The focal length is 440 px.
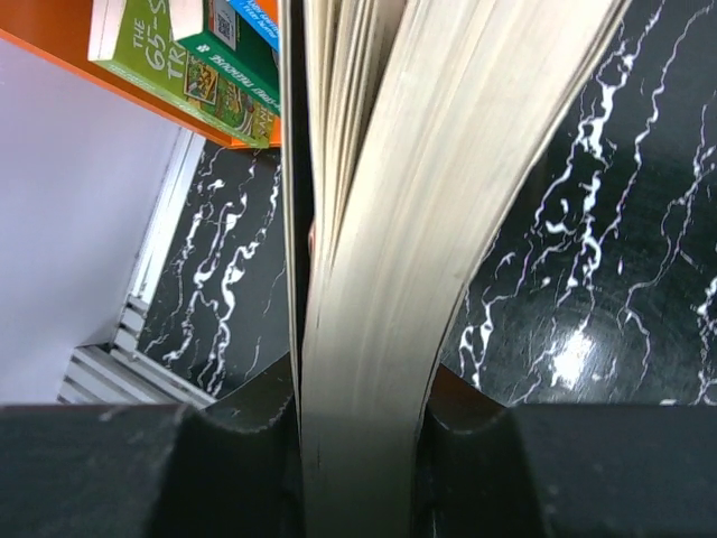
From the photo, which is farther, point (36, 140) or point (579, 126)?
point (36, 140)

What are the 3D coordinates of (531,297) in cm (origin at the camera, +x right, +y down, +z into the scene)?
(15.1, 2.1, 39.1)

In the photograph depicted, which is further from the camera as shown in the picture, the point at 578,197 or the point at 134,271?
the point at 134,271

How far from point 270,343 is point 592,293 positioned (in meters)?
0.338

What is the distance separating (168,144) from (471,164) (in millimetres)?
572

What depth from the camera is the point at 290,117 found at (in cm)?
7.7

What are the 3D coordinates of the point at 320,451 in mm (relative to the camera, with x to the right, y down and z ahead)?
(-8, 34, 83)

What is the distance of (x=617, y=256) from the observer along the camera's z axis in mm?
369

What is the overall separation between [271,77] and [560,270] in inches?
11.42

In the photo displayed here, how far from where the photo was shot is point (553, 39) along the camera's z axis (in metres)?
0.056

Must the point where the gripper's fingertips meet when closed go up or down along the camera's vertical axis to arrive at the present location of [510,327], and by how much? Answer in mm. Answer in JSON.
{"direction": "down", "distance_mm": 30}

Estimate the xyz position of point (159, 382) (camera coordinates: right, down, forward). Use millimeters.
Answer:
(-250, 134, 537)

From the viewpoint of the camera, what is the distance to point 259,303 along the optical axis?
48.6 centimetres

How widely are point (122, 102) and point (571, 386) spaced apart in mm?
548

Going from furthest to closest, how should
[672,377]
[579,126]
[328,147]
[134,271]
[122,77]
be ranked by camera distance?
[134,271]
[579,126]
[672,377]
[122,77]
[328,147]

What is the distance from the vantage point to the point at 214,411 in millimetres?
76

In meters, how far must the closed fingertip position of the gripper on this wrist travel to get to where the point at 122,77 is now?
0.294

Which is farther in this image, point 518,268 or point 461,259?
point 518,268

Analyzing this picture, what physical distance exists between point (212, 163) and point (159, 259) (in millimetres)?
136

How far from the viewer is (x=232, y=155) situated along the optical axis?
0.505 meters

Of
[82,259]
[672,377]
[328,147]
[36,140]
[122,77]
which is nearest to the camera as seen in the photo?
[328,147]

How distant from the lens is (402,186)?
0.065m

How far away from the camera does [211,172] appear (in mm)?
515

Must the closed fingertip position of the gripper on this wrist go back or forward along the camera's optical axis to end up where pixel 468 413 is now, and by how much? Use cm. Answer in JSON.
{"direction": "back", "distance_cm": 6.6}

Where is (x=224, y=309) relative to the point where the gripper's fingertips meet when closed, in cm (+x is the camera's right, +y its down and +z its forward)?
(-15.6, 2.2, 35.2)

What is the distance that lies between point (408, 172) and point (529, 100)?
1.9cm

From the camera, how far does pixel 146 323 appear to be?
53.9 cm
